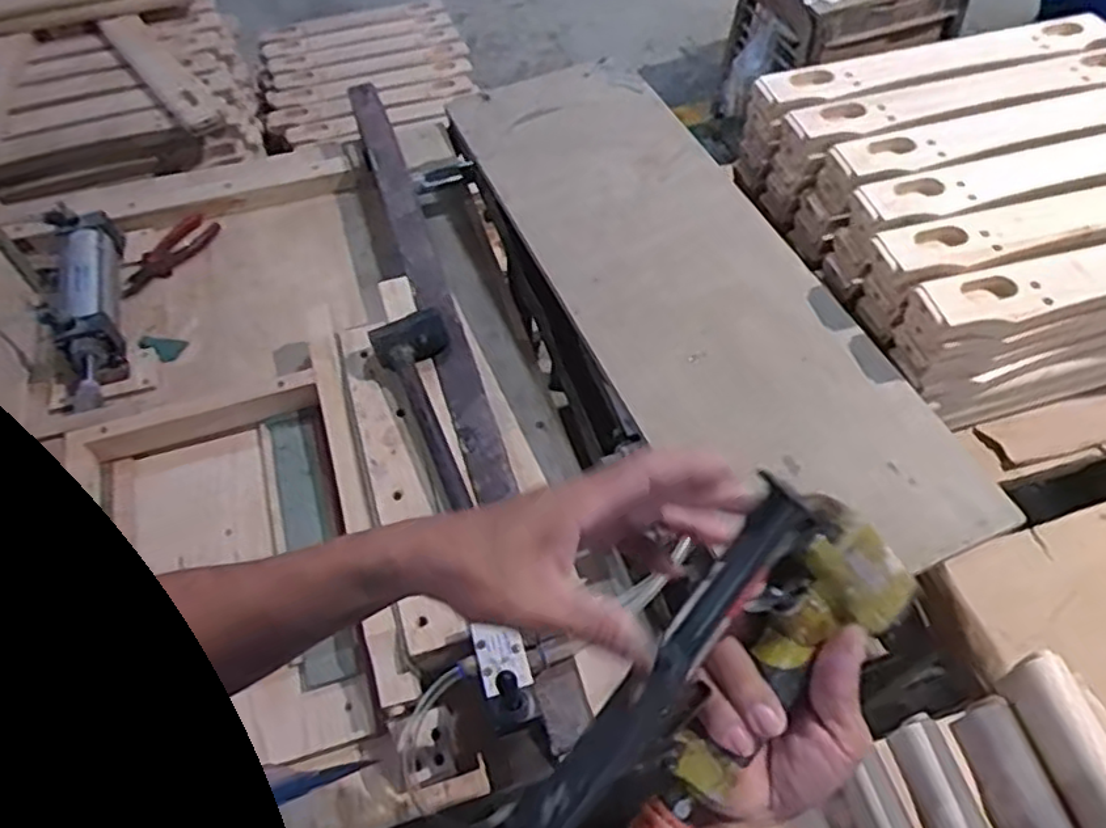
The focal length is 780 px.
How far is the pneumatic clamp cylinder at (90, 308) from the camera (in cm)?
95.2
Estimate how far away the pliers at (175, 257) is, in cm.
106.5
